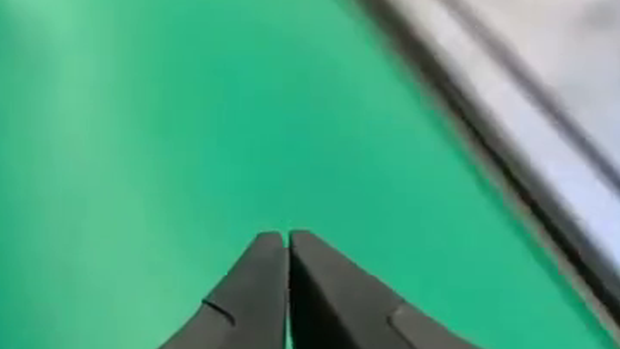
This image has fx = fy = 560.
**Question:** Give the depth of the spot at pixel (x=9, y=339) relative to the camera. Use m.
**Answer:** About 0.321m

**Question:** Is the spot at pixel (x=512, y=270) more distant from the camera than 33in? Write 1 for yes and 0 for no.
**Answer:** 0

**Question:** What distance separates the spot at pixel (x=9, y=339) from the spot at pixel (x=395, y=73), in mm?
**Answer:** About 410mm

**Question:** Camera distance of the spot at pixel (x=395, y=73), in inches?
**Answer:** About 22.1in

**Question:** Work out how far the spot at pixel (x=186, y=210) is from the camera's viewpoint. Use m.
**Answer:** About 0.409m

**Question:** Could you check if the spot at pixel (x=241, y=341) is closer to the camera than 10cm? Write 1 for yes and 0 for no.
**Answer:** 1

